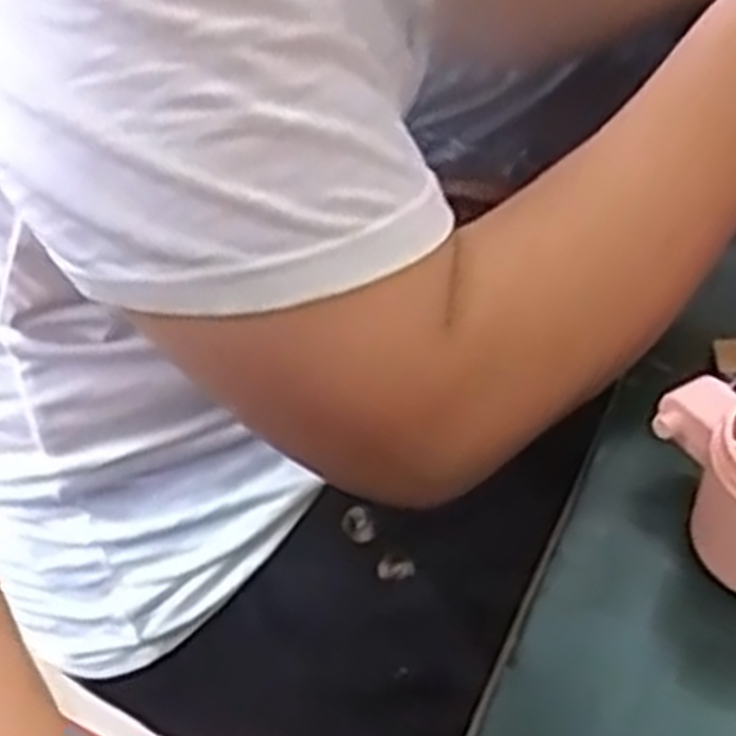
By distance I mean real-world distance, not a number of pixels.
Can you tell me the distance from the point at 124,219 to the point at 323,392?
0.271 ft

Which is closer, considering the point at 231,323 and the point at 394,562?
the point at 231,323

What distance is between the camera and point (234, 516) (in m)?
0.582

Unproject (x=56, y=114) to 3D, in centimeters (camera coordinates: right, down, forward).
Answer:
(-9.2, -7.3, 38.2)

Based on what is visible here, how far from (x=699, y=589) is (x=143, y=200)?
218 mm

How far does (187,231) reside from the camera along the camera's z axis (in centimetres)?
39.0

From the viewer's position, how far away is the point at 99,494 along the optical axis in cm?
58.3

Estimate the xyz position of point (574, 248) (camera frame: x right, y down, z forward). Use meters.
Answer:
(0.073, -0.041, 0.447)

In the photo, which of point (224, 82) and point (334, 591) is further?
point (334, 591)

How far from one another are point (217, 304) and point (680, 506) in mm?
173

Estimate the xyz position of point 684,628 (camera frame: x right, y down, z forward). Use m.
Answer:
(0.104, 0.085, 0.395)

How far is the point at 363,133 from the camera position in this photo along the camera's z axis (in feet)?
1.318

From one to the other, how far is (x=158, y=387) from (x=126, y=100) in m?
0.196

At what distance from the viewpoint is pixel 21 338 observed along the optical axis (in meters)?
0.528

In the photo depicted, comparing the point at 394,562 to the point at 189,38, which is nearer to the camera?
the point at 189,38

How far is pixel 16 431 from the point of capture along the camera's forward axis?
55.4cm

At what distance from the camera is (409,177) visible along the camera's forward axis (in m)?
0.409

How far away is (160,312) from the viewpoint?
41.3 cm

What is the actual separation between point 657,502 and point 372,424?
104 millimetres

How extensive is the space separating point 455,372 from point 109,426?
212 millimetres

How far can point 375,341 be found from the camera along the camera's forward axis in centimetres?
40.2
